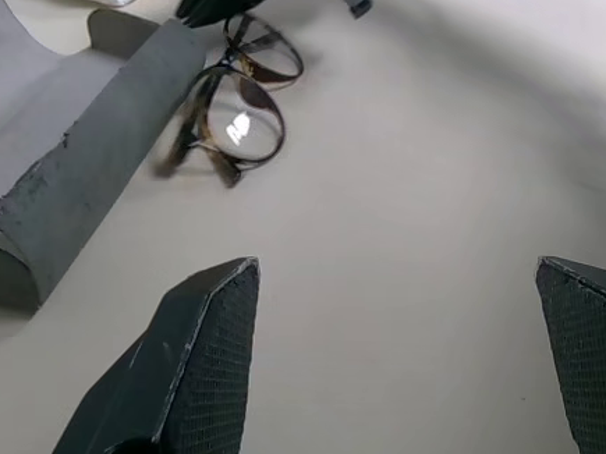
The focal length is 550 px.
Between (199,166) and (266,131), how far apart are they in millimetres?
39

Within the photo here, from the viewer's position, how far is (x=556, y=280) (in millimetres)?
94

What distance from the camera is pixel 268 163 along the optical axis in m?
0.248

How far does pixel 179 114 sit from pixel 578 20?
311 mm

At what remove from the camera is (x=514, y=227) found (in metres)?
0.233

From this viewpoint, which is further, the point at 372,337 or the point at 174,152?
the point at 174,152

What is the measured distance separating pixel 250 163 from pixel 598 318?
18.8cm

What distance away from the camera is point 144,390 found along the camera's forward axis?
6.4 cm

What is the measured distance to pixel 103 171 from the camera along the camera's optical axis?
214 millimetres

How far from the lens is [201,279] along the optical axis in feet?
0.296

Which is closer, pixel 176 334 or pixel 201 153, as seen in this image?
pixel 176 334

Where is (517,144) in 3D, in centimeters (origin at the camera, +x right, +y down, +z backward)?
(11.0, -4.3, -27.6)

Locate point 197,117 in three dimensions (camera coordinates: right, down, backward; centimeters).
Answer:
(-4.8, -4.9, -25.5)

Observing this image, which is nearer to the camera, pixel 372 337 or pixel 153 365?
pixel 153 365

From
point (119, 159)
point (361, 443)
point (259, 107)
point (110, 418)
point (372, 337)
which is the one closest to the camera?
point (110, 418)

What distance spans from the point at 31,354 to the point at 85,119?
3.31 inches

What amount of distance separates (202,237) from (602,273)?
0.157m

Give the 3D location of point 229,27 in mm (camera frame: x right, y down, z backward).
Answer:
(-43, -116, -326)

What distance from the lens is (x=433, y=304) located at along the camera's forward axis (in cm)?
20.0

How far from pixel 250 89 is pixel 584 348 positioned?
0.229 meters

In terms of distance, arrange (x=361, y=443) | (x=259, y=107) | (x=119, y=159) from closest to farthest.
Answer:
(x=361, y=443) < (x=119, y=159) < (x=259, y=107)

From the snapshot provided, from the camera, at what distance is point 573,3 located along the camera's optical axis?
1.371 feet

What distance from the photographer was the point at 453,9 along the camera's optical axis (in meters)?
0.381
